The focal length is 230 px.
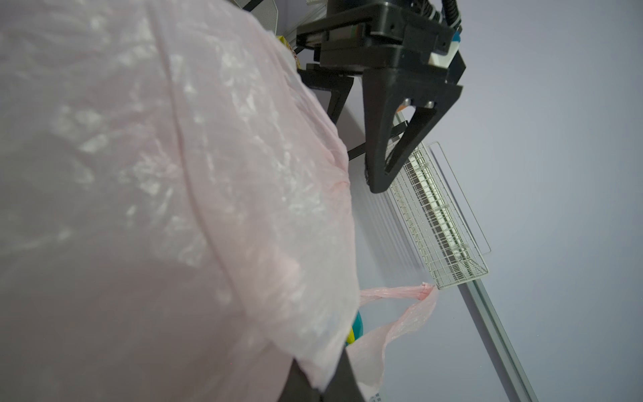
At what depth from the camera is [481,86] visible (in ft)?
1.724

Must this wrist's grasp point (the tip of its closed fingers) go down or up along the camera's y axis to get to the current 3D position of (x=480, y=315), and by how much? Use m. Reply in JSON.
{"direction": "down", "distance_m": 0.192}

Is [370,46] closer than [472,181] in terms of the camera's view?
Yes

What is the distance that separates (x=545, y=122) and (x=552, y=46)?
0.508ft

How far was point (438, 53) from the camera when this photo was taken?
13.4cm

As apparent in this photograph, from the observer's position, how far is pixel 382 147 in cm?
13.4

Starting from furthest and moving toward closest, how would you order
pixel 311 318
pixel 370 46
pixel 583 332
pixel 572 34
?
1. pixel 572 34
2. pixel 583 332
3. pixel 370 46
4. pixel 311 318

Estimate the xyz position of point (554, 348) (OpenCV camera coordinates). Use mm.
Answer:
(476, 290, 453)

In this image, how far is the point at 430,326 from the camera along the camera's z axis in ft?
1.780

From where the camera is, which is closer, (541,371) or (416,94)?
(416,94)

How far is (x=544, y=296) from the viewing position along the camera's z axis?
462mm

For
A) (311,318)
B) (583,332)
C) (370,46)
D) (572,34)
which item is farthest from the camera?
(572,34)

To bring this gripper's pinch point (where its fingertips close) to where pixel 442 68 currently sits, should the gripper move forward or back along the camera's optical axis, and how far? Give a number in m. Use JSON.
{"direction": "forward", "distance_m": 0.027}

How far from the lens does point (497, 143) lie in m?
0.507

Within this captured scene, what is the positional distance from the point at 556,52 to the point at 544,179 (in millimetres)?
256

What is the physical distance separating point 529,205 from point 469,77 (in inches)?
11.92

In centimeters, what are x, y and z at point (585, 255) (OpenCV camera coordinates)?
(52.6, 11.2, 44.2)

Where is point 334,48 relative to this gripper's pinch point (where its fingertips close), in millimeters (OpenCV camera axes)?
(11, -130, 37)

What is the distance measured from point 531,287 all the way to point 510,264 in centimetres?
5.3

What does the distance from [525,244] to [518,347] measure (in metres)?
0.202

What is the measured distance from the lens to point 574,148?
45.7cm

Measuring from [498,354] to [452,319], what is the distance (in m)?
0.093

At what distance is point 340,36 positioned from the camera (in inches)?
4.99

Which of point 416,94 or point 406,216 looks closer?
point 416,94

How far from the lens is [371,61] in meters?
0.112

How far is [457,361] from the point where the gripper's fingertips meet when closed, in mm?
615

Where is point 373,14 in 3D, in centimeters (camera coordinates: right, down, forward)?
(2.7, -8.1, 10.9)
